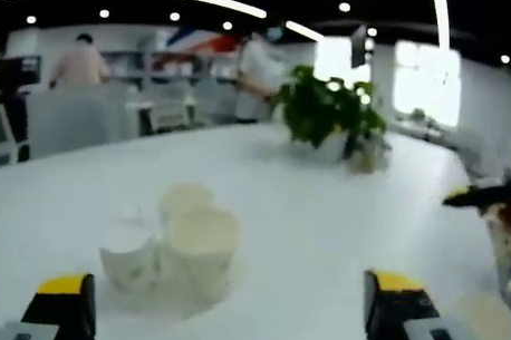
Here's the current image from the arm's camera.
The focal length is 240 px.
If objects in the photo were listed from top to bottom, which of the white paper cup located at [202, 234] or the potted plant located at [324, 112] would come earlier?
The potted plant

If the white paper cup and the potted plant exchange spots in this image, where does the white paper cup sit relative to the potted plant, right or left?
Right

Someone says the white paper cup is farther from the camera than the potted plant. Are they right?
No

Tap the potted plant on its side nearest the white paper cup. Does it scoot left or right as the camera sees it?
Right

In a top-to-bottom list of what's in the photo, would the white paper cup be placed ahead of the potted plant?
No

